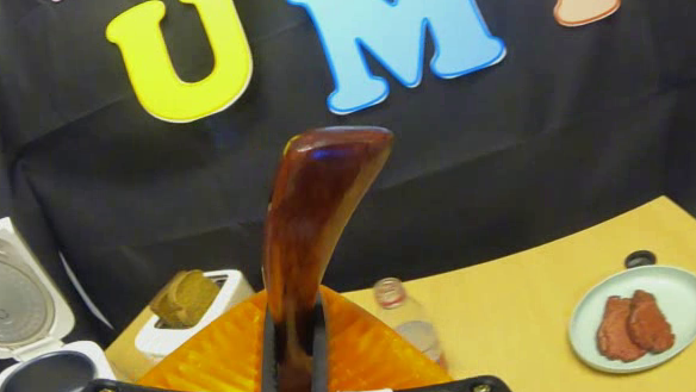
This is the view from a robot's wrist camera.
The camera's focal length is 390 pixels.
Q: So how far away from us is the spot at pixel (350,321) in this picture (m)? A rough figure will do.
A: 0.12 metres
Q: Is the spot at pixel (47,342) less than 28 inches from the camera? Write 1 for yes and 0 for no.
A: 1
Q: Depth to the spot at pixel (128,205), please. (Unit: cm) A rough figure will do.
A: 81 centimetres
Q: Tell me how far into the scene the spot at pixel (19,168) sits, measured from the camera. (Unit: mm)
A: 804 millimetres
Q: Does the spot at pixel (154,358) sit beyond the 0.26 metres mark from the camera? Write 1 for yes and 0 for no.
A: 1
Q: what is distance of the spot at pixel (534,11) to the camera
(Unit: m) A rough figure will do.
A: 0.58 metres
